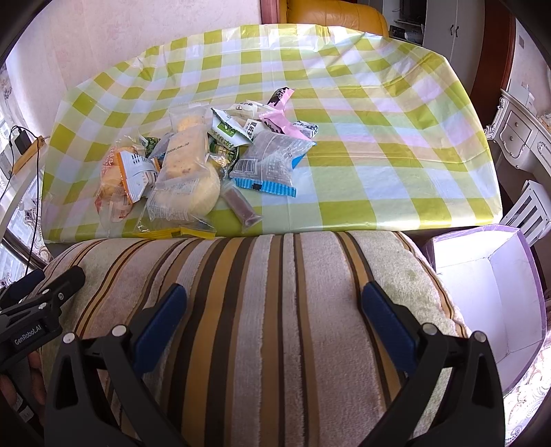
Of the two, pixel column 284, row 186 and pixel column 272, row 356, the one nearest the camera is pixel column 272, row 356.
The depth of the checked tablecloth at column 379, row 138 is 28.0 centimetres.
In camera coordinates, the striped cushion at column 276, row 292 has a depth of 10.9 centimetres.
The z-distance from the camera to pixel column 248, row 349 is 8.3 centimetres.
